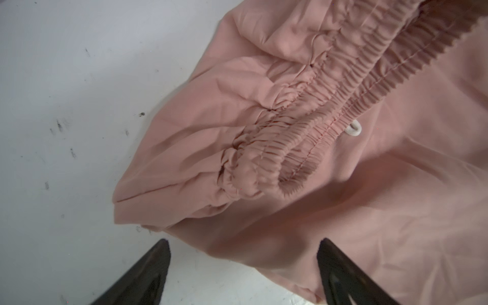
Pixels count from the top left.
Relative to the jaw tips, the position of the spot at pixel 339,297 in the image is lower.
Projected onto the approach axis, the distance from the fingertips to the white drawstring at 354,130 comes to 6.2 centimeters.
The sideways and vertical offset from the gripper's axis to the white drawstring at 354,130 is 8.8 centimeters right and 4.0 centimeters up.
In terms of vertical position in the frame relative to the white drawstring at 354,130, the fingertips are further down.
